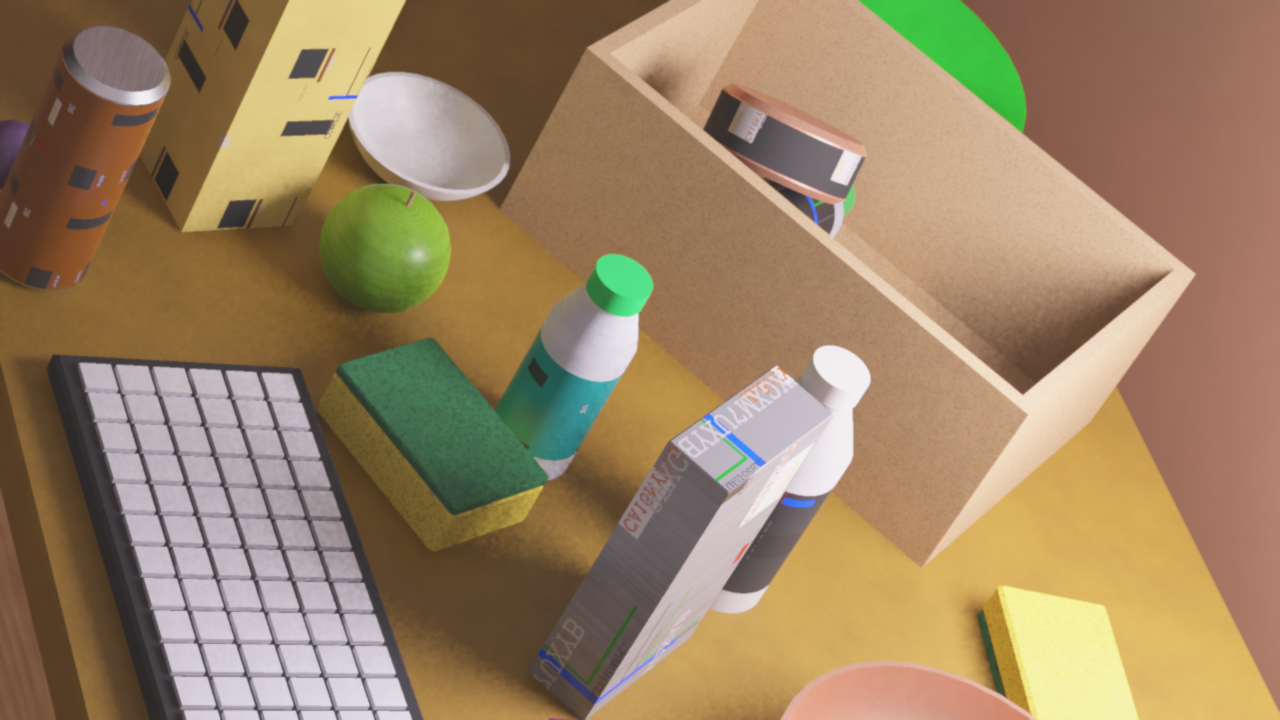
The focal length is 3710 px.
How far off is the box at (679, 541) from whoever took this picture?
1.68 meters.
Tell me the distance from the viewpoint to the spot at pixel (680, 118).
1.92 meters.
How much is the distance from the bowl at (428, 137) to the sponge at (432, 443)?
0.27 meters.
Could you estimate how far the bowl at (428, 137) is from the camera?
2.02 meters.
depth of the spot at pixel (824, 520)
1.94 meters.
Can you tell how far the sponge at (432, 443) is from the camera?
1.80 meters.
